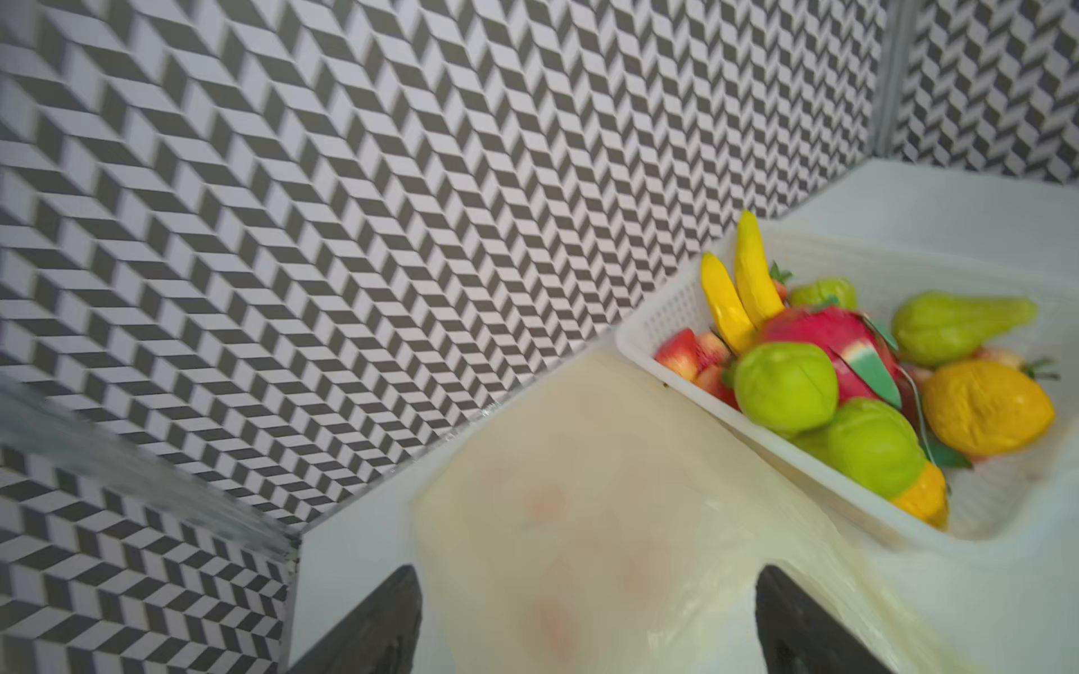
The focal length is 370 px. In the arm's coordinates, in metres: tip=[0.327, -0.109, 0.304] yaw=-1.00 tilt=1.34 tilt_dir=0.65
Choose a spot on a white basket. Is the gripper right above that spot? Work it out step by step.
White basket: at (1009, 497)
Spot straight below the gripper: below the image
Error right in the image ≈ 0.229 m
Error up in the image ≈ 0.093 m
Image right, in the arm's axes = (cos(yaw), sin(yaw)) = (cos(-1.00), sin(-1.00)) = (0.540, -0.841)
Image up, in the arm's axes = (-sin(yaw), cos(yaw)) = (0.841, 0.540)
Move = error right · image right + error up · image up = 0.229 · (0.540, -0.841) + 0.093 · (0.841, 0.540) = (0.202, -0.142) m
New position = tip + move = (0.327, -0.109) + (0.202, -0.142) = (0.529, -0.251) m
Distance to move = √(0.202² + (-0.142)²) = 0.247 m
Lined up (within 0.02 m)? 0.247 ≥ 0.02, so no
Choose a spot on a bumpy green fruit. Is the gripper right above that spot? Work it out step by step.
Bumpy green fruit: at (784, 375)
Spot straight below the gripper: below the image
Error right in the image ≈ 0.123 m
Error up in the image ≈ 0.178 m
Image right, in the arm's axes = (cos(yaw), sin(yaw)) = (cos(-1.00), sin(-1.00)) = (0.540, -0.841)
Image up, in the arm's axes = (-sin(yaw), cos(yaw)) = (0.841, 0.540)
Move = error right · image right + error up · image up = 0.123 · (0.540, -0.841) + 0.178 · (0.841, 0.540) = (0.216, -0.007) m
New position = tip + move = (0.327, -0.109) + (0.216, -0.007) = (0.543, -0.116) m
Distance to move = √(0.216² + (-0.007)²) = 0.216 m
Lined up (within 0.02 m)? 0.216 ≥ 0.02, so no
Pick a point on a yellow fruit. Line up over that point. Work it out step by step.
Yellow fruit: at (987, 408)
Spot straight below the gripper: below the image
Error right in the image ≈ 0.254 m
Error up in the image ≈ 0.151 m
Image right, in the arm's axes = (cos(yaw), sin(yaw)) = (cos(-1.00), sin(-1.00)) = (0.540, -0.841)
Image up, in the arm's axes = (-sin(yaw), cos(yaw)) = (0.841, 0.540)
Move = error right · image right + error up · image up = 0.254 · (0.540, -0.841) + 0.151 · (0.841, 0.540) = (0.264, -0.132) m
New position = tip + move = (0.327, -0.109) + (0.264, -0.132) = (0.591, -0.241) m
Distance to move = √(0.264² + (-0.132)²) = 0.295 m
Already lined up (within 0.02 m)? 0.295 ≥ 0.02, so no
